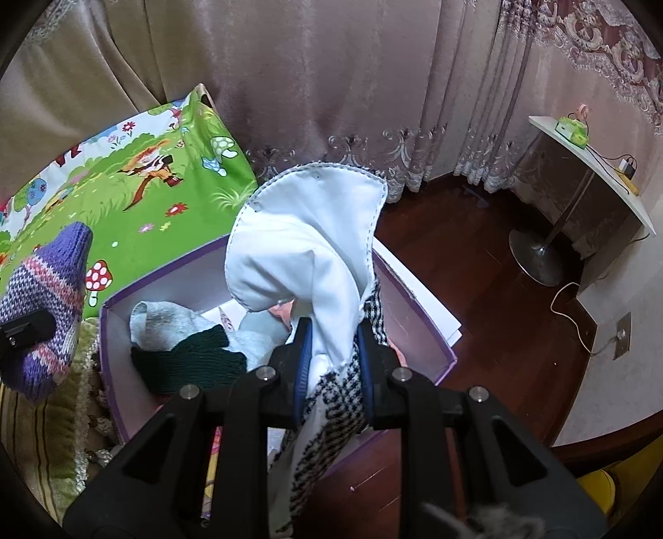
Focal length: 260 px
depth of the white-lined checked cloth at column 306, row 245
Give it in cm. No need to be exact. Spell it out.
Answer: Eleven centimetres.
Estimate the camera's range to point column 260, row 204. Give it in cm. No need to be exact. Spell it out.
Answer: Thirteen centimetres.
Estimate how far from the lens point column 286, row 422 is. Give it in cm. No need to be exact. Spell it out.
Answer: Six centimetres.
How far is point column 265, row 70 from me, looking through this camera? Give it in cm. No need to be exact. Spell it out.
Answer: Fifty-two centimetres.
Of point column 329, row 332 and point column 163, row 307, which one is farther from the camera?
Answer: Point column 163, row 307.
